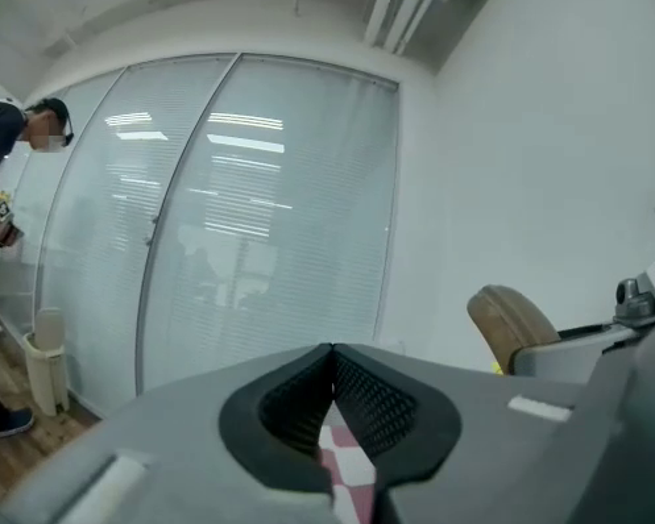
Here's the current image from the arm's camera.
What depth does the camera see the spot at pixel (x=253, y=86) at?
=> 88.2 cm.
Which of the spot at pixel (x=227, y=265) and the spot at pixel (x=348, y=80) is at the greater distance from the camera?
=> The spot at pixel (x=348, y=80).
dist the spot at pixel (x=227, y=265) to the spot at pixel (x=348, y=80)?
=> 128.0 cm.
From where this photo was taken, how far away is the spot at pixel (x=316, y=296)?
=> 83.5 cm.
